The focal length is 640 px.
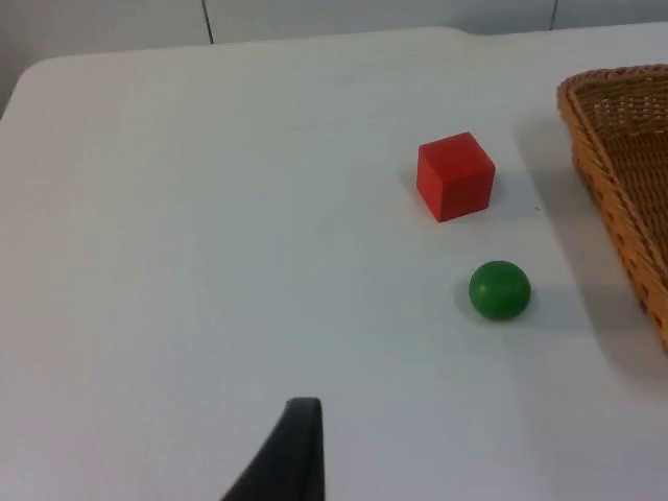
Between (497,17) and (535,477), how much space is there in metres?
0.547

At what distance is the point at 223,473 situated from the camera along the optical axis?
86mm

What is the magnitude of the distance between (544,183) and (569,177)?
0.024 m

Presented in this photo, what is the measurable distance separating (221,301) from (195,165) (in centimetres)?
16.9

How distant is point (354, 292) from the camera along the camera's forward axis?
50.0 centimetres

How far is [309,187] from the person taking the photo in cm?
58.2

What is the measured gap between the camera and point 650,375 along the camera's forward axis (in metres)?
0.441

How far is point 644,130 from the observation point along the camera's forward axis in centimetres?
58.3

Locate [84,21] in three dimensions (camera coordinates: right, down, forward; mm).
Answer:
(-280, -265, 712)

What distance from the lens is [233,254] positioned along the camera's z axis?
1.748 feet

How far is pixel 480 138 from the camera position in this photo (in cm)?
61.5

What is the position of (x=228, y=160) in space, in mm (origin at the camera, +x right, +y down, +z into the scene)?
(-105, -97, 613)

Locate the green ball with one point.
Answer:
(499, 288)

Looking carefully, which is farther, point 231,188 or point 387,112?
point 387,112

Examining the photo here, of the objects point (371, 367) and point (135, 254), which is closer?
point (371, 367)

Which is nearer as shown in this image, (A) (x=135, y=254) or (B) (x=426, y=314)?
(B) (x=426, y=314)

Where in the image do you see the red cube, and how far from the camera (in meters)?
[455,175], 0.513 meters

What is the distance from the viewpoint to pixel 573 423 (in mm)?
420

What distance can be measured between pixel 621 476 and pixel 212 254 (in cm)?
34.0
